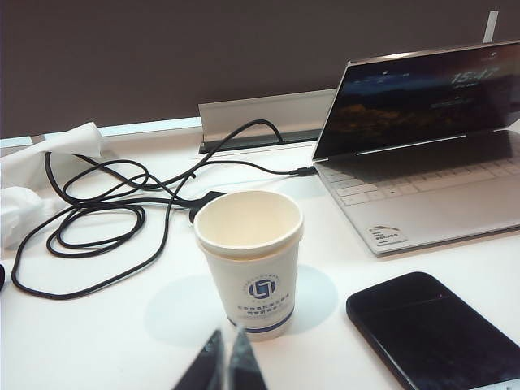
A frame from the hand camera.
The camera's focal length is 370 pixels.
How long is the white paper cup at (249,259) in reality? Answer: I'd say 0.098 meters.
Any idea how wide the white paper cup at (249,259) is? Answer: About 0.063 meters, judging by the image.
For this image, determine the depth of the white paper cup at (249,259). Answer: 0.222 meters, roughly.
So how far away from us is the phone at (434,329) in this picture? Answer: It's roughly 0.256 meters from the lens.
